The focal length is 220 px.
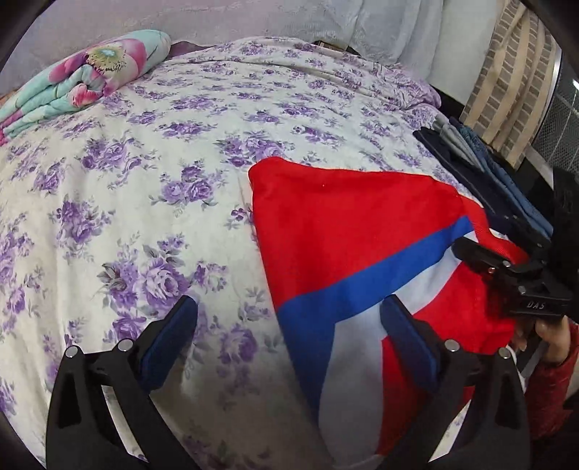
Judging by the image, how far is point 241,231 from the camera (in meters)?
0.130

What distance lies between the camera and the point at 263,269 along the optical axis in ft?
0.387

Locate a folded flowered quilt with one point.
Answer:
(87, 76)

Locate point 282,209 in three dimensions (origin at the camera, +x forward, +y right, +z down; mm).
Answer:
(129, -3, -17)

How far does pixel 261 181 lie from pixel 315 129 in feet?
0.526

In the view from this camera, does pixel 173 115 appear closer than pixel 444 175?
Yes

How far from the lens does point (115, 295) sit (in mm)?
85

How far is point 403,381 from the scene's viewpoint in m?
0.075

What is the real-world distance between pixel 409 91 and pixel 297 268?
83.0 centimetres

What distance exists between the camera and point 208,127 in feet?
0.686

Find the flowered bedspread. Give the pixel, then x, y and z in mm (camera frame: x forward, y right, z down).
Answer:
[145, 181], at (138, -106, -43)

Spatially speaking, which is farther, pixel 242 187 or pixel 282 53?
pixel 282 53

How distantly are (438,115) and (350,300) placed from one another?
56.7 centimetres

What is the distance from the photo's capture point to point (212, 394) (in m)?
0.071

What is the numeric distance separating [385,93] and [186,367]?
768 millimetres

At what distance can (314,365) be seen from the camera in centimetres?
8.4

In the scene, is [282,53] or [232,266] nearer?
[232,266]

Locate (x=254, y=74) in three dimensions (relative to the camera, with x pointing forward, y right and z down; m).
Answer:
(0.428, -0.077, -0.402)

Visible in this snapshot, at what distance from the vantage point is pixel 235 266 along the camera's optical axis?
115 mm
